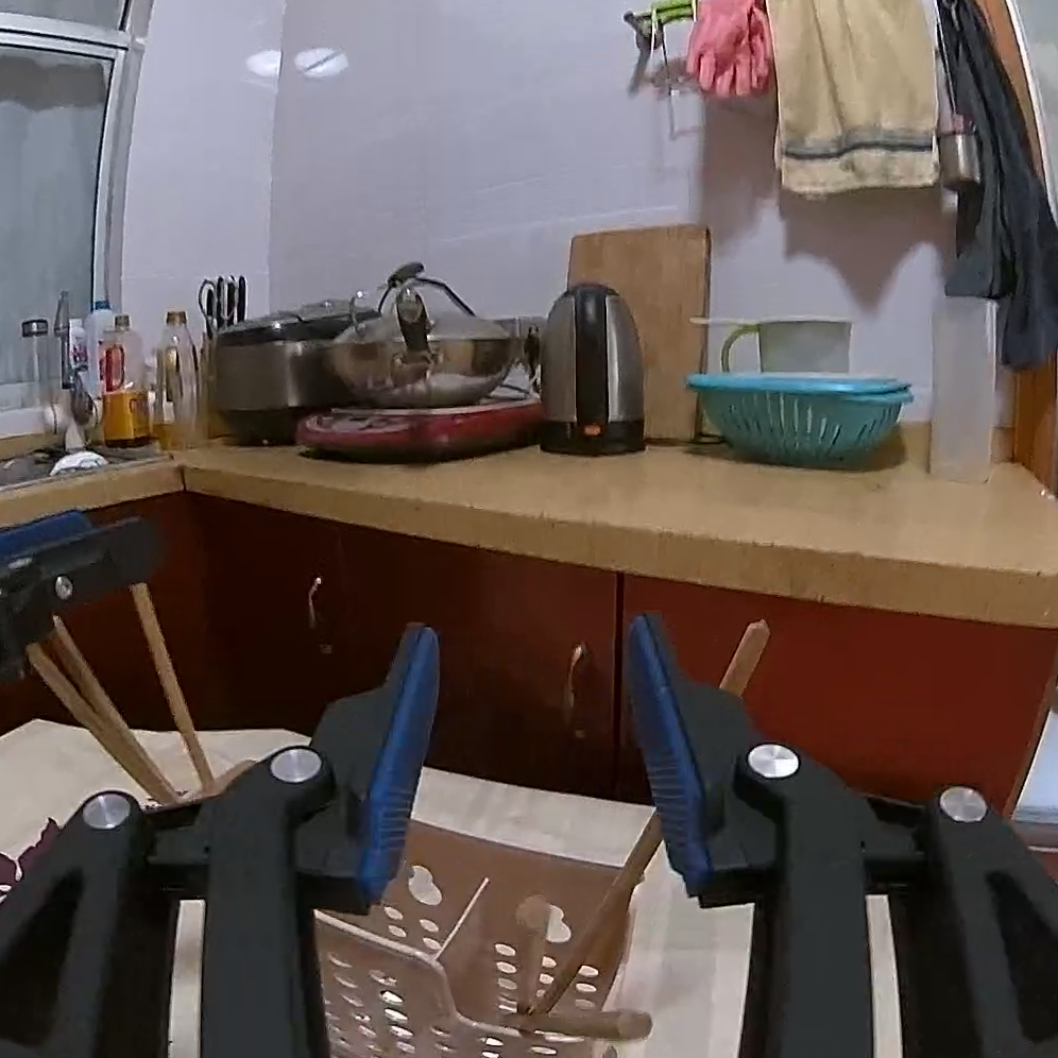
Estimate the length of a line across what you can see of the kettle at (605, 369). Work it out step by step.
Actual size ≈ 13.9 cm
Endpoints: (541, 369), (643, 369)
Size in pixels = 643 − 541 = 102 px
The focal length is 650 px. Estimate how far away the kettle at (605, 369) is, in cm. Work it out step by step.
Depth = focal length × actual size / size in pixels = 650 × 13.9 / 102 = 88.6 cm
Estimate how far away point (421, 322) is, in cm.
70.6
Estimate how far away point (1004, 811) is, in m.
0.380
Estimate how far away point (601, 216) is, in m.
1.091
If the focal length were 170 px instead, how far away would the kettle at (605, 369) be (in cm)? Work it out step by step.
Depth = focal length × actual size / size in pixels = 170 × 13.9 / 102 = 23.2 cm
